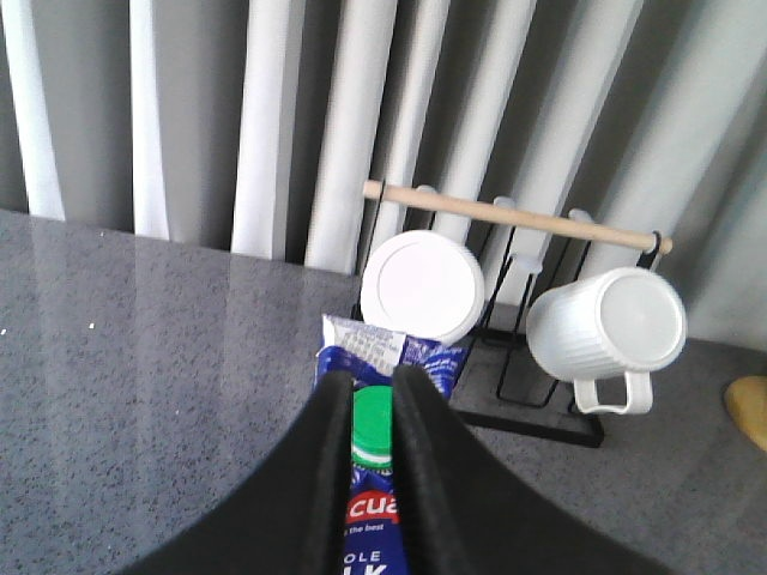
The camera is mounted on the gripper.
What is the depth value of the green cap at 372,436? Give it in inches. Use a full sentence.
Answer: The green cap at 372,436 sits 8.6 in from the camera.
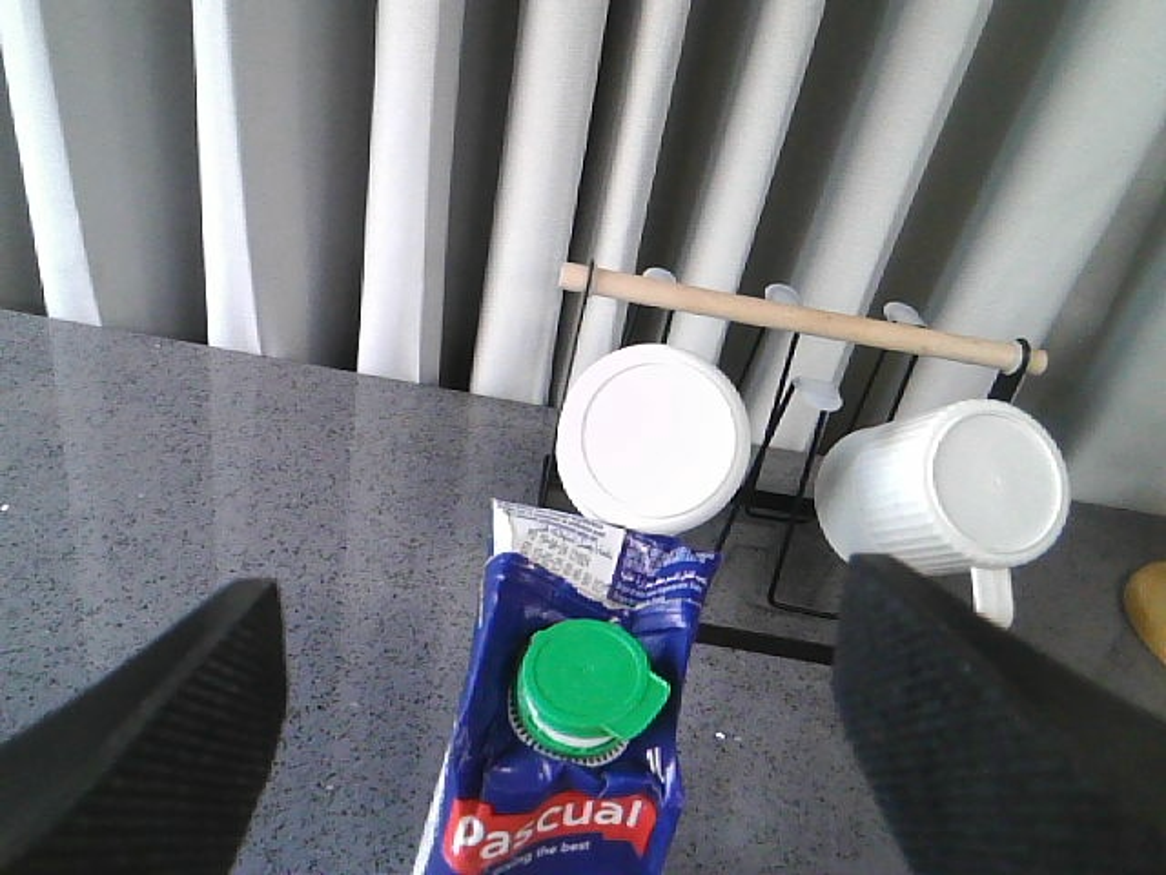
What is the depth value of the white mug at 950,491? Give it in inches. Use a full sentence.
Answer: The white mug at 950,491 sits 15.6 in from the camera.
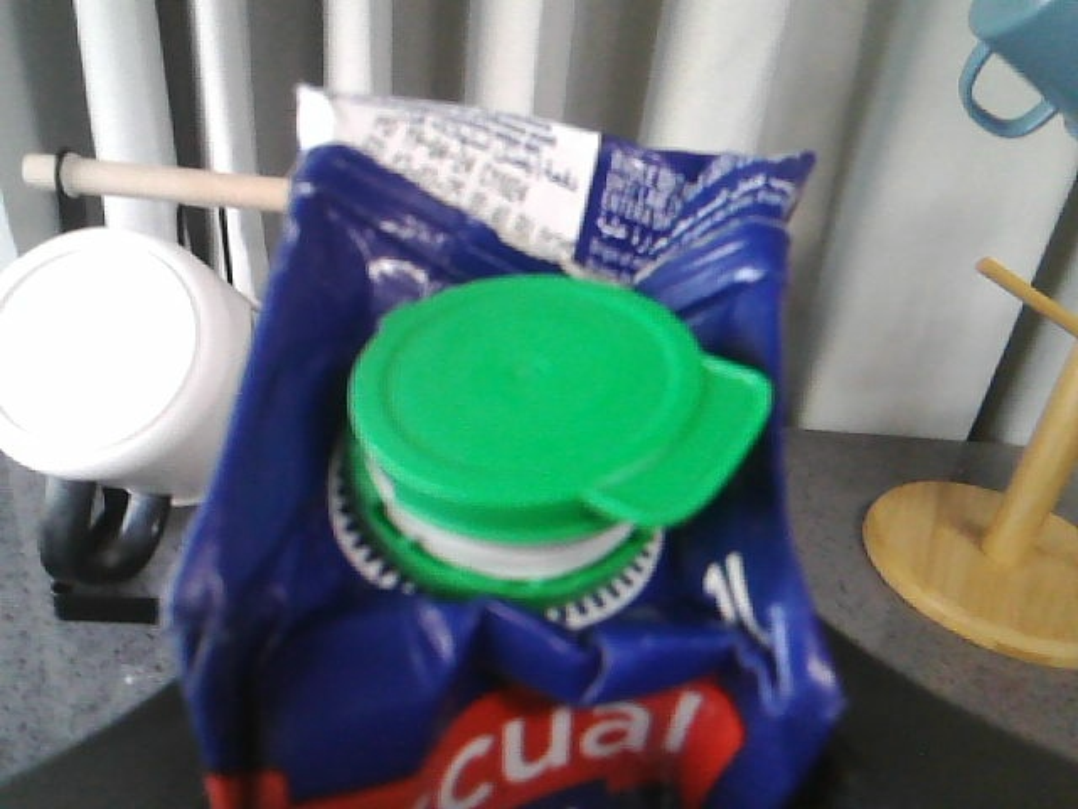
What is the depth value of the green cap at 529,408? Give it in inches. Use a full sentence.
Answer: The green cap at 529,408 sits 2.6 in from the camera.
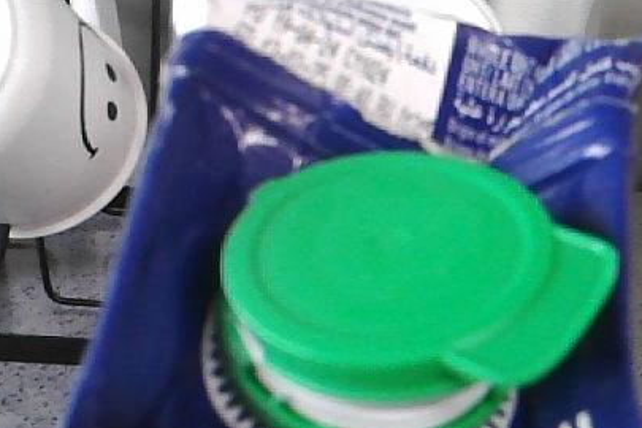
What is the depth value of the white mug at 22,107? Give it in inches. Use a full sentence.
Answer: The white mug at 22,107 sits 9.2 in from the camera.
